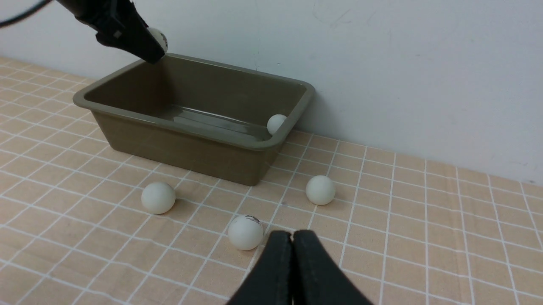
In this image, which is closer: the marked ball at 245,232 or the surface at 236,190? marked ball at 245,232
In this image, which is closer: the surface at 333,284 or the surface at 358,36? surface at 333,284
In this image, which is closer: the surface at 401,264 or the surface at 460,28? surface at 401,264
Please compute the straight-line distance between the surface at 358,36 and the marked ball at 245,232. [metres] Leave out the unit. 0.343
Please determine how far apart the surface at 395,41 and the surface at 333,284 are. [metres] Leave out the unit. 0.543
